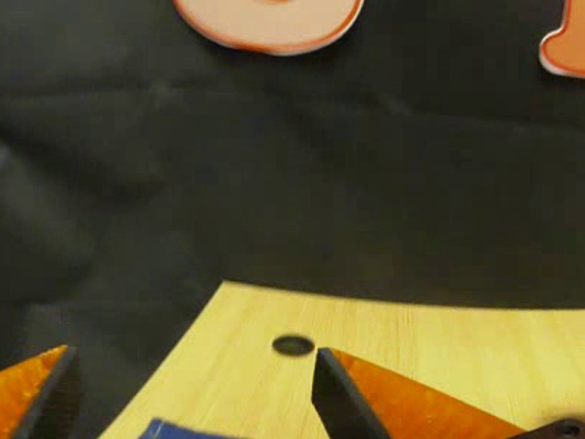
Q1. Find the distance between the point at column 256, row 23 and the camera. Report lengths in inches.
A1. 22.0 inches.

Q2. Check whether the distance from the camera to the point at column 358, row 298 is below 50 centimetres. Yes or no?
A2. no

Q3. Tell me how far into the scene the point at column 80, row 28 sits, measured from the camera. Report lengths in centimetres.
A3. Its depth is about 60.2 centimetres.

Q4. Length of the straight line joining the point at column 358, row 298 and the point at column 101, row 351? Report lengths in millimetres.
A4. Roughly 530 millimetres.

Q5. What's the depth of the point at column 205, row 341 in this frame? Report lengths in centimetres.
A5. That's 70.0 centimetres.

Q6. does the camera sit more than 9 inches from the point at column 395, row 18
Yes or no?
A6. yes

